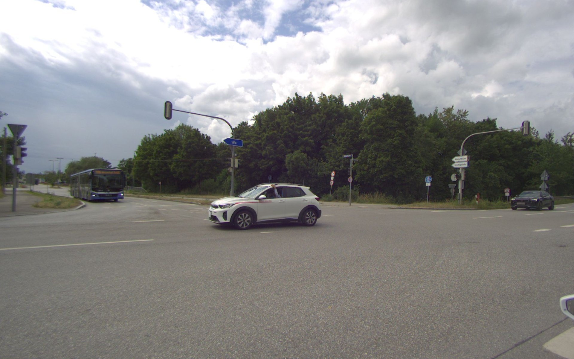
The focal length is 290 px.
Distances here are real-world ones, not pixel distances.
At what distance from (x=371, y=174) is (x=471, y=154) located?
2976 cm

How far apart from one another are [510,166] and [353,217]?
47.9 metres

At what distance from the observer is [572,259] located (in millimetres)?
5938

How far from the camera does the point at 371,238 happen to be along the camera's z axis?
7.93 meters

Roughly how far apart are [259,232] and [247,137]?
115ft

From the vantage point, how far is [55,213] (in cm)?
1286

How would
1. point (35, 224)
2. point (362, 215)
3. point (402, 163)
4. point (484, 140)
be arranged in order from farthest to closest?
1. point (484, 140)
2. point (402, 163)
3. point (362, 215)
4. point (35, 224)

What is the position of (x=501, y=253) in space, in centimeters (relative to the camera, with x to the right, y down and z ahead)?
(468, 151, 647)

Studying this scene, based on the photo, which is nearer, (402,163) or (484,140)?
(402,163)

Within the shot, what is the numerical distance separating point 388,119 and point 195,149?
38903 millimetres

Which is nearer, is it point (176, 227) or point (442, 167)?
point (176, 227)

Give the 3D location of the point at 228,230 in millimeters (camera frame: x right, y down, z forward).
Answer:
(-1763, 1367, 8597)

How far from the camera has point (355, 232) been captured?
878cm

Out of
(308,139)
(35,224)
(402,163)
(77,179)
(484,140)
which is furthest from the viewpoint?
(484,140)

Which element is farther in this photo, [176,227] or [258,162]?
[258,162]

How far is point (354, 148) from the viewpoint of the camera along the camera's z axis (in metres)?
37.5

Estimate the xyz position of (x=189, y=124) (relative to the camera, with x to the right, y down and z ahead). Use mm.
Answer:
(-23521, -12960, 69409)

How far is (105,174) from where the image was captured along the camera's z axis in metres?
26.3

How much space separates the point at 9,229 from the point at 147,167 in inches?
2501

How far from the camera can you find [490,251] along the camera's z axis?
652 cm

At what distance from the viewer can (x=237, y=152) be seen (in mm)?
42389

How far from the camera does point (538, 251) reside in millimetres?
6572

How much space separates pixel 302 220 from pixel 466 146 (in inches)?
1819
